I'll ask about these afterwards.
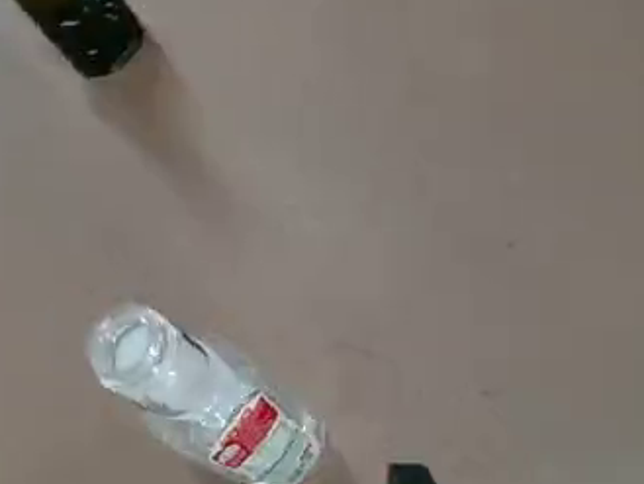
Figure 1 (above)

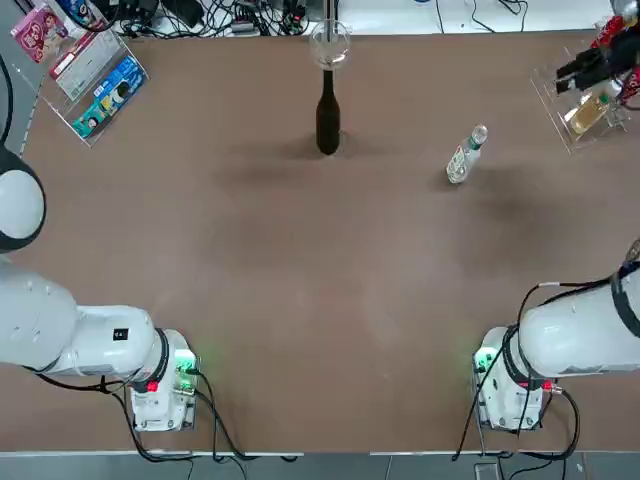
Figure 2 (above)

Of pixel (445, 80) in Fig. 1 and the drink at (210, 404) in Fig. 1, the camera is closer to the drink at (210, 404) in Fig. 1.
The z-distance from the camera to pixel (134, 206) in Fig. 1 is 654 mm.
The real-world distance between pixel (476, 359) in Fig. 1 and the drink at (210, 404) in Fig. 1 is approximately 187 mm.
